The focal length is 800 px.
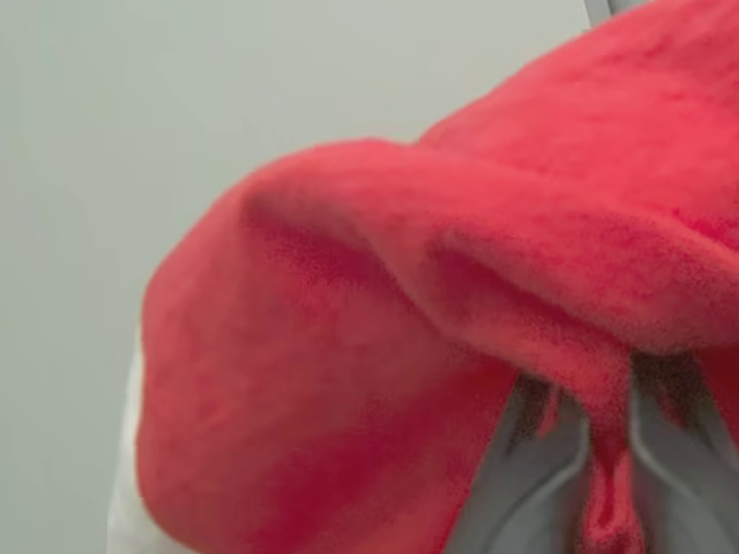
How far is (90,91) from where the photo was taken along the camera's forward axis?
1.901ft

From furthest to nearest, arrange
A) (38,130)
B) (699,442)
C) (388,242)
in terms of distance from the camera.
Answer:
(38,130) > (388,242) > (699,442)

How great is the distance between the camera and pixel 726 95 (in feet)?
0.287

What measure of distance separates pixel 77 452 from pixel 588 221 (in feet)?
1.950

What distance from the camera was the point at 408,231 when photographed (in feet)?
0.304

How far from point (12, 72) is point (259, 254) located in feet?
1.649

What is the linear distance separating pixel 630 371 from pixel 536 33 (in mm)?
654

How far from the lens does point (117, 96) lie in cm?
58.6

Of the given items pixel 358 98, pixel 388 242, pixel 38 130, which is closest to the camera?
pixel 388 242

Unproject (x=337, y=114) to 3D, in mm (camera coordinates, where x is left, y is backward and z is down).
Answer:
(22, -639, -124)

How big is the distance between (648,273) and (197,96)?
0.558 metres

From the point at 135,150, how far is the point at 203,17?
0.331ft

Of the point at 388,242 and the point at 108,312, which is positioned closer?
the point at 388,242

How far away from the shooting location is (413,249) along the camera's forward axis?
3.65 inches

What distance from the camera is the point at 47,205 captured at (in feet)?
1.919

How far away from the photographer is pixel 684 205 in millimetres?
83

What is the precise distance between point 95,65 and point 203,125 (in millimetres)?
73

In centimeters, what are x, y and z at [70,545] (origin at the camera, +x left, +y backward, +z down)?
(19.9, -63.3, 18.7)

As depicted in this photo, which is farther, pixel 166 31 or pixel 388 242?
pixel 166 31

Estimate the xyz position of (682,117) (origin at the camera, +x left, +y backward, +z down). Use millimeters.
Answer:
(-37, -89, -19)

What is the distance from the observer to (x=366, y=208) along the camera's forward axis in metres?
0.098

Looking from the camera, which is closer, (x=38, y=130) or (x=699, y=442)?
(x=699, y=442)

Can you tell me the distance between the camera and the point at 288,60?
61.8 centimetres
